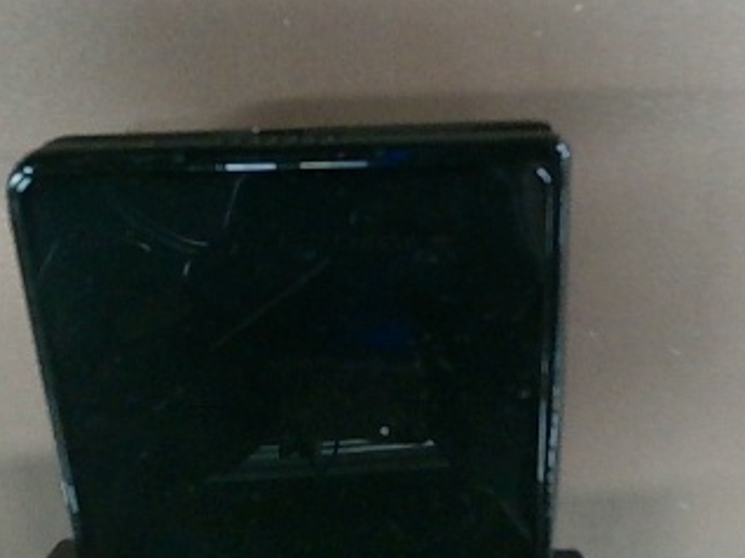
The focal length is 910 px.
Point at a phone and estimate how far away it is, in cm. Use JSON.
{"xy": [296, 329], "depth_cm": 11.8}
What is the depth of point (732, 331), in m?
0.153
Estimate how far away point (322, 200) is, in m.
0.112
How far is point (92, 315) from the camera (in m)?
0.117
